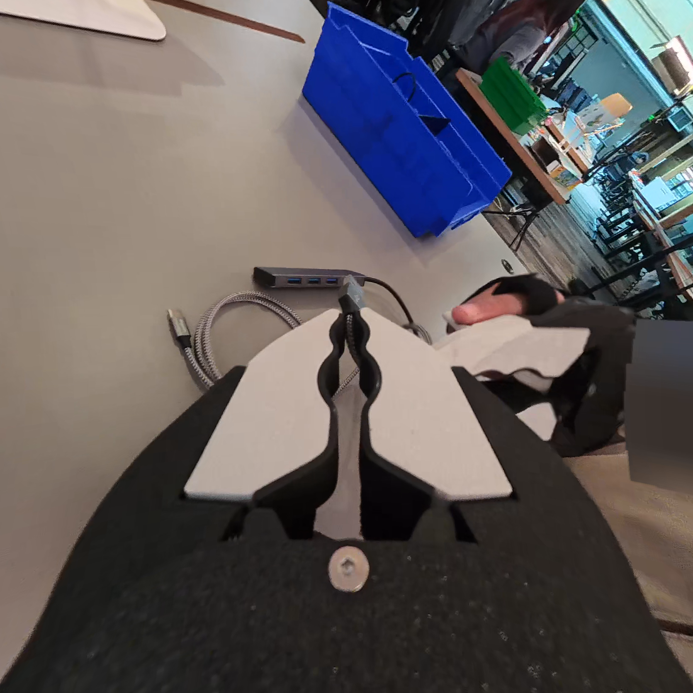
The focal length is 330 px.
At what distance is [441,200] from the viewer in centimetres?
41.2

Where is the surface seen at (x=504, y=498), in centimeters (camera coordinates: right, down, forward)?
(3.0, 2.8, 6.3)

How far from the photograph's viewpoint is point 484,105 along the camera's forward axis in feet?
4.64

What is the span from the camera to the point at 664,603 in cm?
23.7

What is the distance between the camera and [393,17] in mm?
3039

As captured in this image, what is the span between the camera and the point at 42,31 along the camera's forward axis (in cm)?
26.6

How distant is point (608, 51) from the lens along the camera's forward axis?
468.4 cm

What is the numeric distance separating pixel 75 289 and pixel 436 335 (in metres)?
0.33

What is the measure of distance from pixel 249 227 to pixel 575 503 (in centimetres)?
30.3

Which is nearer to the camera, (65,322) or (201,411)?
(201,411)

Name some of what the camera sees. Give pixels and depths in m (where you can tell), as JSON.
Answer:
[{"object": "grey USB hub", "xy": [312, 279], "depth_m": 0.278}, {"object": "grey table", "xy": [106, 197], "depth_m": 0.236}, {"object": "blue plastic bin", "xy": [399, 133], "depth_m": 0.403}, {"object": "braided grey USB cable", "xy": [205, 335]}]

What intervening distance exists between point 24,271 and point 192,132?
202 mm

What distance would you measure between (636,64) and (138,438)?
24.546 ft

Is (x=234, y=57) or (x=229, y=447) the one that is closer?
(x=229, y=447)

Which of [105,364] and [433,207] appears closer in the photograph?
[105,364]

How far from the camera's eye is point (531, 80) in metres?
2.17

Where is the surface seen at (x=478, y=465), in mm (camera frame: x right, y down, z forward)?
(27, 24, 68)

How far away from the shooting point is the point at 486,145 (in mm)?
525
